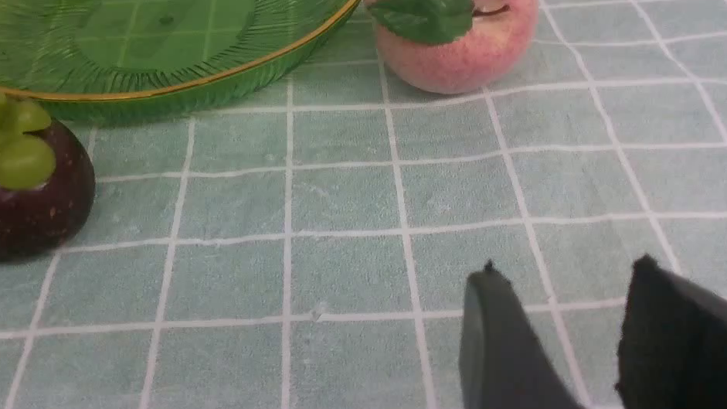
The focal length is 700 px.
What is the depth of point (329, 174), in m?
0.312
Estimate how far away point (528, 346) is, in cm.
8.7
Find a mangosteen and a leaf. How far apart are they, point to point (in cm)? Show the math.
Mangosteen: at (9, 185), depth ≈ 25.8 cm
Leaf: at (424, 15), depth ≈ 30.6 cm
Offset in the image plane ≈ 17.7 cm
Depth offset = 30.6 - 25.8 = 4.8 cm
Straight-line distance = √(offset in the image plane² + depth offset²) = √(17.7² + 4.8²) = 18.3 cm
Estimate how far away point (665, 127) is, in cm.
31.6
